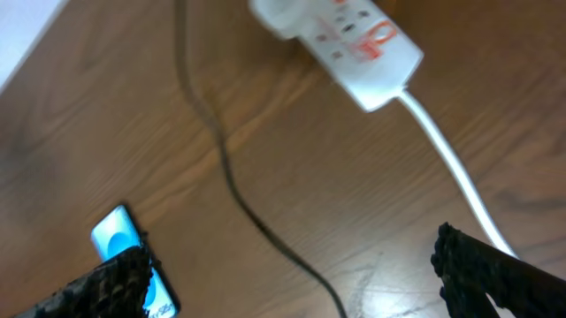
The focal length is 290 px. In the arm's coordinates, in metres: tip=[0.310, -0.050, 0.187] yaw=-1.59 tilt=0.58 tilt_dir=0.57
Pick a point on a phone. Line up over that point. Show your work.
Phone: at (115, 235)
Where the gripper would land: (350, 202)
Offset right in the picture ≈ -0.299 m
Offset up in the picture ≈ -0.057 m
Picture right, in the arm's axes = (cos(yaw), sin(yaw)) = (cos(-1.59), sin(-1.59)) = (-0.019, -1.000)
Picture up, in the arm's axes = (-sin(yaw), cos(yaw)) = (1.000, -0.019)
Move = offset right * picture right + offset up * picture up = -0.299 * (-0.019, -1.000) + (-0.057) * (1.000, -0.019) = (-0.051, 0.300) m
Goal = tip + move = (0.310, -0.050) + (-0.051, 0.300) = (0.259, 0.250) m
Length of the move = sqrt((-0.051)^2 + 0.300^2) = 0.304 m
Lined up before moving (within 0.02 m)? 0.304 >= 0.02, so no
